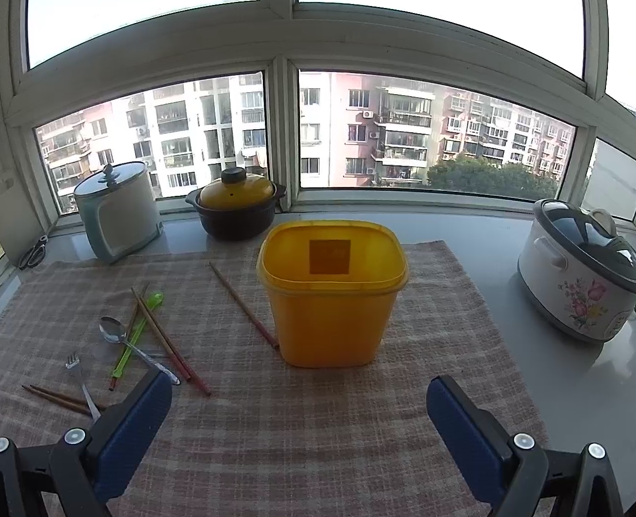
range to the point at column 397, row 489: 229 mm.
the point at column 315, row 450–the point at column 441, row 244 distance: 450 mm.
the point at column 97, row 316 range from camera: 395 mm.
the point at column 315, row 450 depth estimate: 266 mm.
